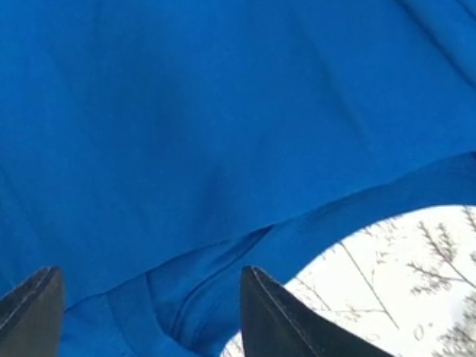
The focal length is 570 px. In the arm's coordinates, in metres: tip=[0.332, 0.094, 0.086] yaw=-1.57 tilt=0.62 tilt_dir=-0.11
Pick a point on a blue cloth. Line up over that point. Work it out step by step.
Blue cloth: pixel (149, 74)
Spot straight below the gripper: (139, 214)
Offset right in the image ≈ 0.004 m
Offset up in the image ≈ 0.050 m
Image right, in the arm's axes = (cos(yaw), sin(yaw)) = (cos(-1.57), sin(-1.57)) = (0.001, -1.000)
Image up, in the arm's axes = (-sin(yaw), cos(yaw)) = (1.000, 0.001)
Move = offset right · image right + offset up · image up = 0.004 · (0.001, -1.000) + 0.050 · (1.000, 0.001) = (0.050, -0.004) m
Target = tip + move = (0.332, 0.094) + (0.050, -0.004) = (0.382, 0.090) m
Length of the move = √(0.050² + (-0.004)²) = 0.050 m
Already lined up (within 0.02 m)? 0.050 ≥ 0.02, so no
